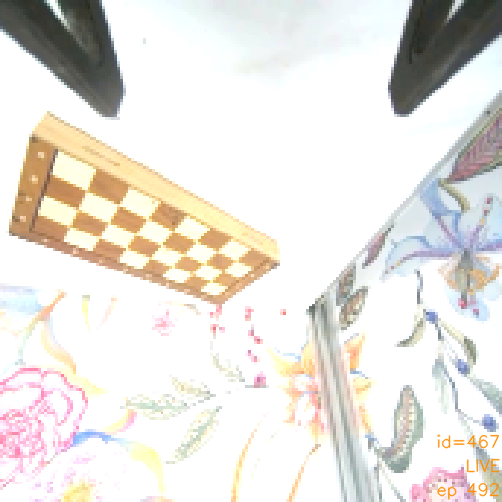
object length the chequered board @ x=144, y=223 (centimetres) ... 24
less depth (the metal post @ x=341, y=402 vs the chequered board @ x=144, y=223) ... chequered board
